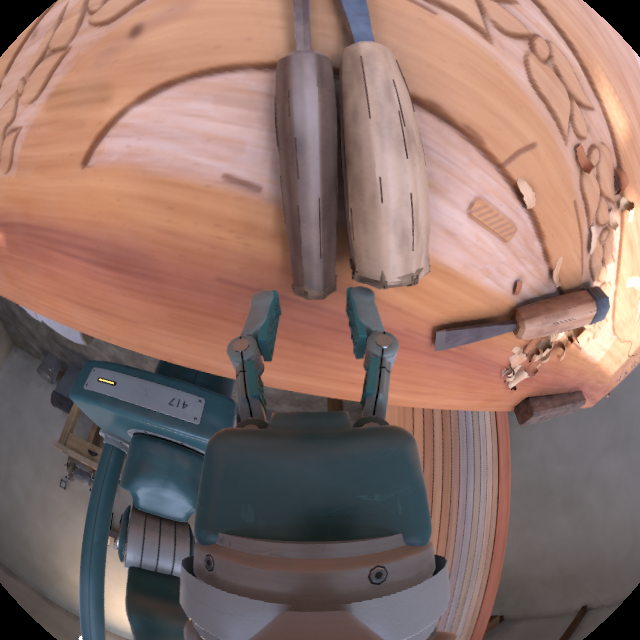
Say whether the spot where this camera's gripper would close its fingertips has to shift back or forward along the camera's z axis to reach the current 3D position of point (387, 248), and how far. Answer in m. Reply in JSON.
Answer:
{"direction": "back", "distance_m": 0.022}

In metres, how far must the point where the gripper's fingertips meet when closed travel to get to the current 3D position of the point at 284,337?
0.081

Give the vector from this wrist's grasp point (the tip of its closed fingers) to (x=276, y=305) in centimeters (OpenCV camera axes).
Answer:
(-1.8, -0.4, 0.1)

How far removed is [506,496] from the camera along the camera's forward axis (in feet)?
2.131

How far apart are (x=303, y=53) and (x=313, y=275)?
105mm

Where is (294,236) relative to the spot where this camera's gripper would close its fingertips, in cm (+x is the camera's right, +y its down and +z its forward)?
(-0.9, -3.6, -0.7)

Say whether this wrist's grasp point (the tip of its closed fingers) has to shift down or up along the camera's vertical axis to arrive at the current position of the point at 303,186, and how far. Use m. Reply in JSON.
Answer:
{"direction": "up", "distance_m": 0.053}

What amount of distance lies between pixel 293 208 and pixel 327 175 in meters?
0.021

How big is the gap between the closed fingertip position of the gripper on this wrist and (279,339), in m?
0.084

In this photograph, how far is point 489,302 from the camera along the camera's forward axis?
0.173m

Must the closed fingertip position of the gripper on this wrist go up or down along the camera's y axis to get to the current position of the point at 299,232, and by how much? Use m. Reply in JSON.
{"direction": "up", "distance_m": 0.036}

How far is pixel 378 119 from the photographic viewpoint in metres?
0.070

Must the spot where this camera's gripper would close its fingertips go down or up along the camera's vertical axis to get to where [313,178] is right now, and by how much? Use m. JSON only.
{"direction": "up", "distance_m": 0.055}

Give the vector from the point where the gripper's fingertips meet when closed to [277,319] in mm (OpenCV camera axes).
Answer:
(-18, 3, 3)

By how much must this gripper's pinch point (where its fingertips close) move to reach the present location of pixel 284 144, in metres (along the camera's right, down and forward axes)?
(-0.011, -0.069, -0.035)

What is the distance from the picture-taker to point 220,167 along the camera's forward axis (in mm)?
109

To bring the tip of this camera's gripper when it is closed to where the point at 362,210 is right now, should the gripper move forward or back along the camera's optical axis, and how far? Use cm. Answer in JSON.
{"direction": "back", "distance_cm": 2.5}

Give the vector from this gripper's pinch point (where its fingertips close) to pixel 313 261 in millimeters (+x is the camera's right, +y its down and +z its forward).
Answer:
(0, -25, -1)

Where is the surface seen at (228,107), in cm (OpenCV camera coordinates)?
(-4.6, -10.6, 8.7)

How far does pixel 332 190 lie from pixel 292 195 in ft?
0.058
